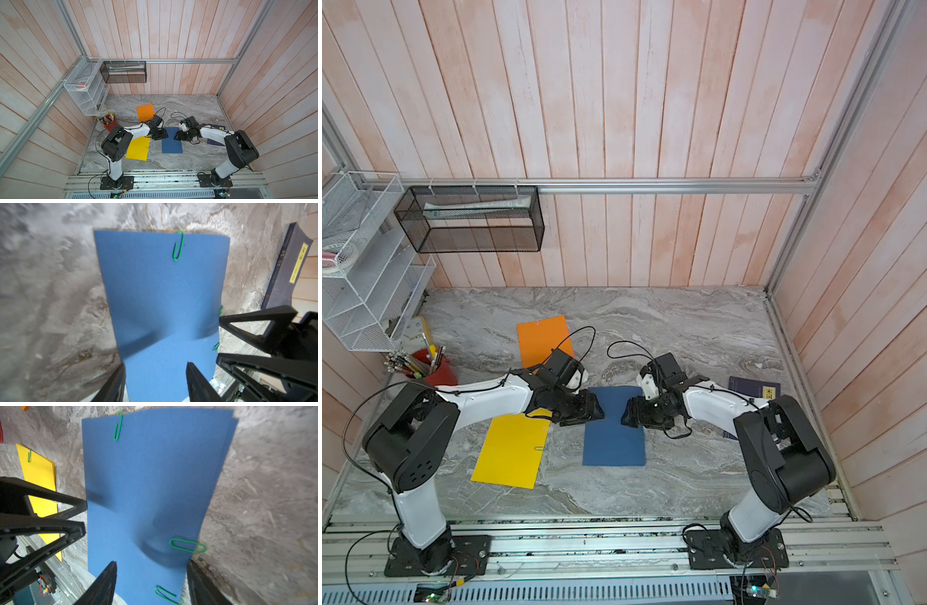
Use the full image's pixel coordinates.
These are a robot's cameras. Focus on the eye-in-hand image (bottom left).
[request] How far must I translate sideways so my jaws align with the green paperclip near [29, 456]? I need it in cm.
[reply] Left 25.3 cm.
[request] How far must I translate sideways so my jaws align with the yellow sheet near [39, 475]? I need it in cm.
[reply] Left 22.5 cm.
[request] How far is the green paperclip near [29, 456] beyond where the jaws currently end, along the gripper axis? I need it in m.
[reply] Approximately 0.177 m.
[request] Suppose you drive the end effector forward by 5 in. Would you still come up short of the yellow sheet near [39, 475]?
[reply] Yep.
